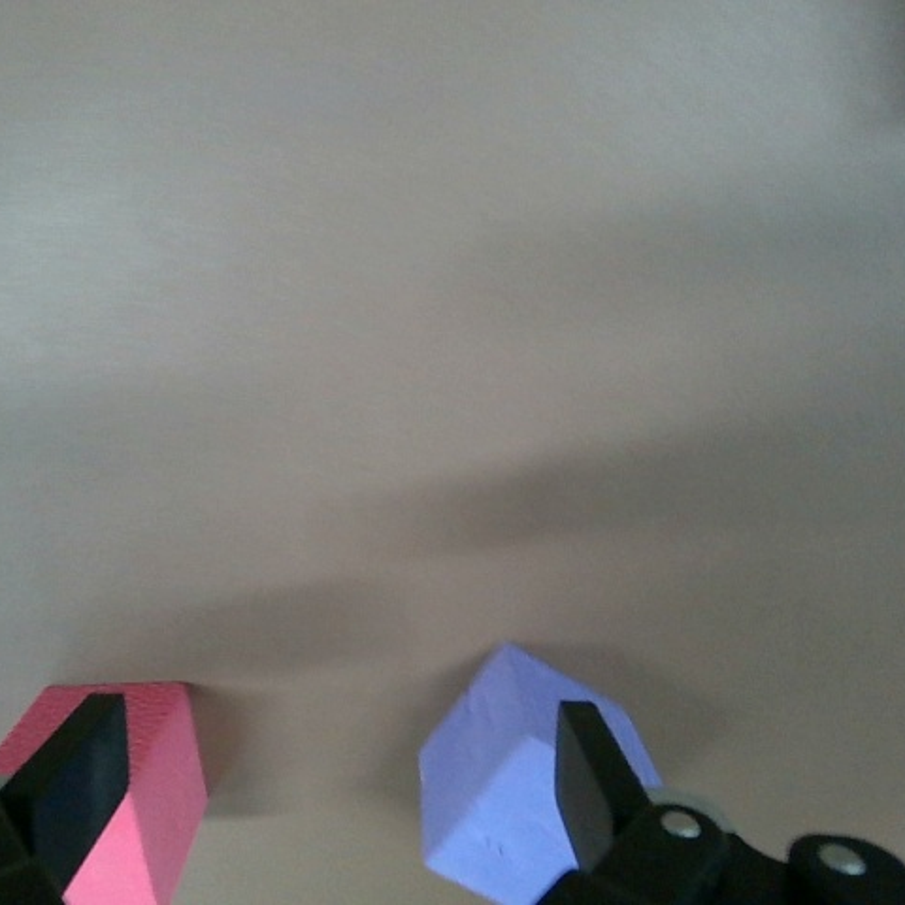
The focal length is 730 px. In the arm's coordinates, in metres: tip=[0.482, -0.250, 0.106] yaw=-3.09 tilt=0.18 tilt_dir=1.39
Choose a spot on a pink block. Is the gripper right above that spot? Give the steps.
Pink block: at (132, 866)
Where the gripper would land: (373, 548)
Error right in the picture ≈ -0.081 m
Error up in the picture ≈ -0.095 m
Picture right, in the arm's axes = (cos(yaw), sin(yaw)) = (cos(-3.09), sin(-3.09)) = (-0.999, -0.052)
Picture up, in the arm's axes = (-sin(yaw), cos(yaw)) = (0.052, -0.999)
Move = error right × picture right + error up × picture up = -0.081 × (-0.999, -0.052) + (-0.095) × (0.052, -0.999) = (0.076, 0.099) m
New position = tip + move = (0.482, -0.250) + (0.076, 0.099) = (0.558, -0.151) m
Distance to move = √(0.076² + 0.099²) = 0.125 m
Lined up (within 0.02 m)? 0.125 ≥ 0.02, so no
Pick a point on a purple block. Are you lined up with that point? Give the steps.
Purple block: at (493, 830)
Where the gripper would land: (373, 548)
Error right in the picture ≈ 0.041 m
Error up in the picture ≈ -0.076 m
Picture right, in the arm's axes = (cos(yaw), sin(yaw)) = (cos(-3.09), sin(-3.09)) = (-0.999, -0.052)
Picture up, in the arm's axes = (-sin(yaw), cos(yaw)) = (0.052, -0.999)
Move = error right × picture right + error up × picture up = 0.041 × (-0.999, -0.052) + (-0.076) × (0.052, -0.999) = (-0.045, 0.074) m
New position = tip + move = (0.482, -0.250) + (-0.045, 0.074) = (0.437, -0.176) m
Distance to move = √((-0.045)² + 0.074²) = 0.087 m
Lined up (within 0.02 m)? 0.087 ≥ 0.02, so no
